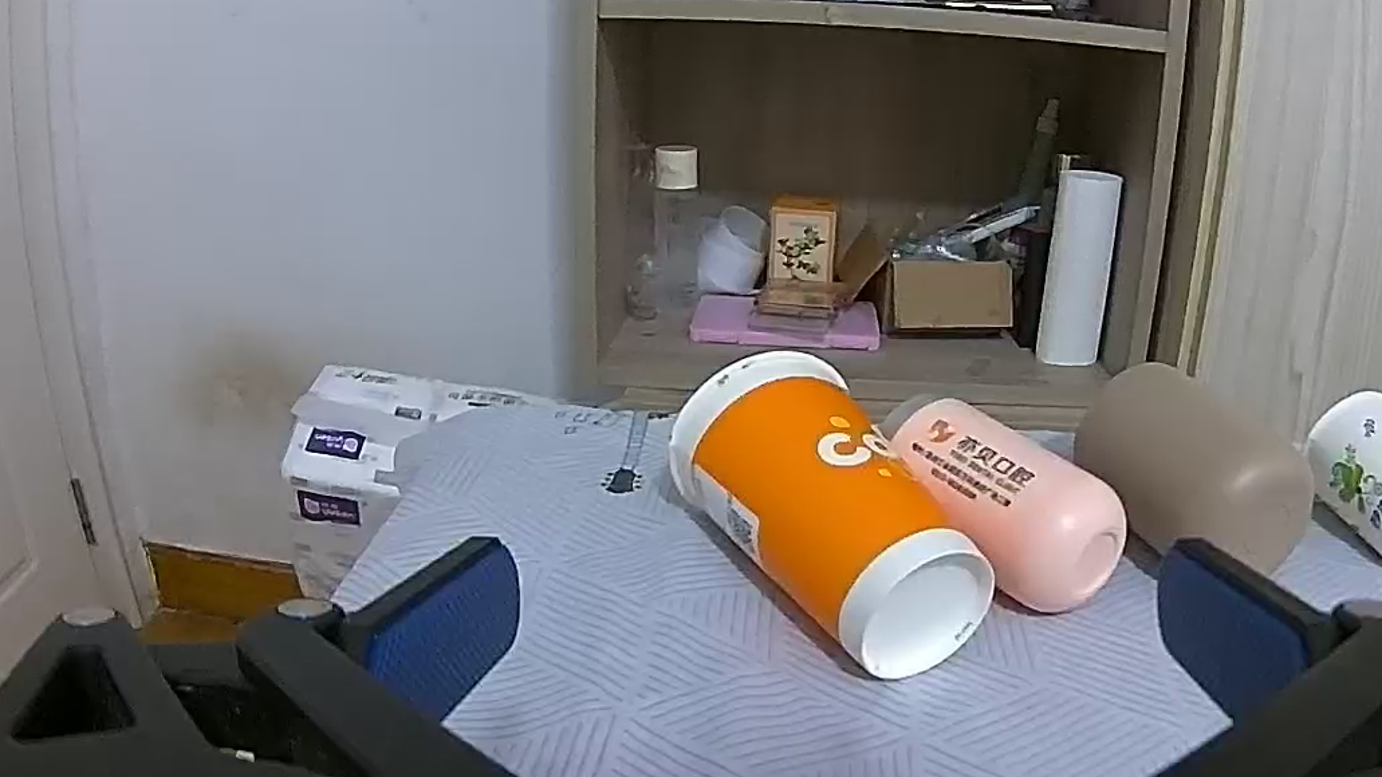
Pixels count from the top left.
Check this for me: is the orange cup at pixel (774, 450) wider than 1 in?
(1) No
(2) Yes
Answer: 2
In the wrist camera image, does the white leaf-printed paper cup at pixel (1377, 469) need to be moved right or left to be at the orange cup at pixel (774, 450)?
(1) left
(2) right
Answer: 1
